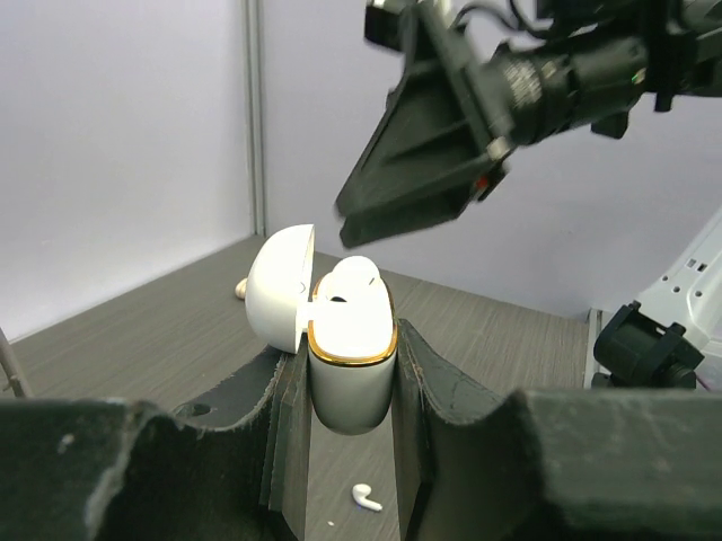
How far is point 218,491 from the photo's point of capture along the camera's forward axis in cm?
5.6

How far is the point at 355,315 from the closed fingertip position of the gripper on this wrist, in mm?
37

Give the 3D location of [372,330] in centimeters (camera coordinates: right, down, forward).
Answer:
(0.3, 1.4, 10.8)

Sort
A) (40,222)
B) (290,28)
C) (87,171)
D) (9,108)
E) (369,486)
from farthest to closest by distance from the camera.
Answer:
(290,28) → (87,171) → (40,222) → (9,108) → (369,486)

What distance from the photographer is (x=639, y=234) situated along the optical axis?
70.0 centimetres

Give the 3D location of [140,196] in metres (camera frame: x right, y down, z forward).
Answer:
(-0.382, -0.131, 0.757)

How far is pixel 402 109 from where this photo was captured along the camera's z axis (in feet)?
0.770

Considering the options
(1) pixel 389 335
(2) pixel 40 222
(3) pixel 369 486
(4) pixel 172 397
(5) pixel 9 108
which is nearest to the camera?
(1) pixel 389 335

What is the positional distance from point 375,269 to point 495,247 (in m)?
0.716

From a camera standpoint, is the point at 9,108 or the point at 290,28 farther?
the point at 290,28

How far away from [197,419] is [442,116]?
209 millimetres

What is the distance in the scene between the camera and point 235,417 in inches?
2.65

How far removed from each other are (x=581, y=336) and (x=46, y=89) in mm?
851

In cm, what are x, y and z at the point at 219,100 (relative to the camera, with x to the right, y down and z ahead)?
(-27.9, -33.6, 85.9)

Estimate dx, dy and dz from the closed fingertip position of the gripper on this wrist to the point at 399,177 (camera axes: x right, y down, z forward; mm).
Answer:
(23, -67, 79)

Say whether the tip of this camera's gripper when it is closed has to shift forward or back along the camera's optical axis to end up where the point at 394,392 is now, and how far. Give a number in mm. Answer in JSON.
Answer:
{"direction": "back", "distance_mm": 25}

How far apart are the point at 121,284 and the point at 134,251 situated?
61 millimetres

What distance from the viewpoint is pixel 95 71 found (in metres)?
0.637

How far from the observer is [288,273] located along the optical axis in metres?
0.102

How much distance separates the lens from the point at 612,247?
0.723m

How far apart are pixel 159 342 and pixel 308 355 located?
22.60 inches

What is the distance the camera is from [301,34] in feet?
2.750

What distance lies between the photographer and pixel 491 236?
2.626 feet

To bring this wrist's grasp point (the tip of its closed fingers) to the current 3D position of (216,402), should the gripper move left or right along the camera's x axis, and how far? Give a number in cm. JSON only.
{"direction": "left", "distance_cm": 2.2}

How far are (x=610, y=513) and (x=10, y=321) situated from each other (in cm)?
78.1

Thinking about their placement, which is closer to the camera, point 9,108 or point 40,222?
point 9,108

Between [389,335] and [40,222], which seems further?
[40,222]
